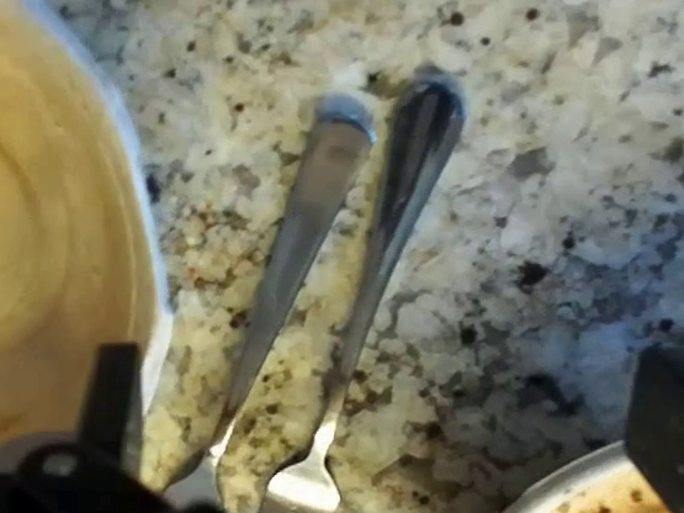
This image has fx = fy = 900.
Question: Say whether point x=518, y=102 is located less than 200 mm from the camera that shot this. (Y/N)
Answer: N

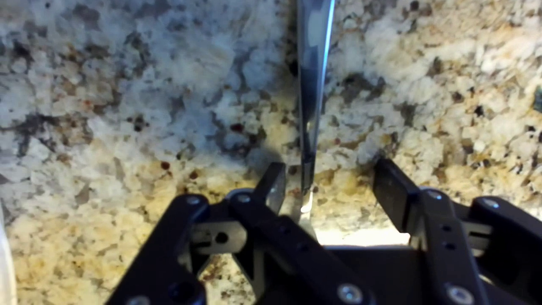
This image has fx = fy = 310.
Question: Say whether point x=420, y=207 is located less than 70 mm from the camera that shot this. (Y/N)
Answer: N

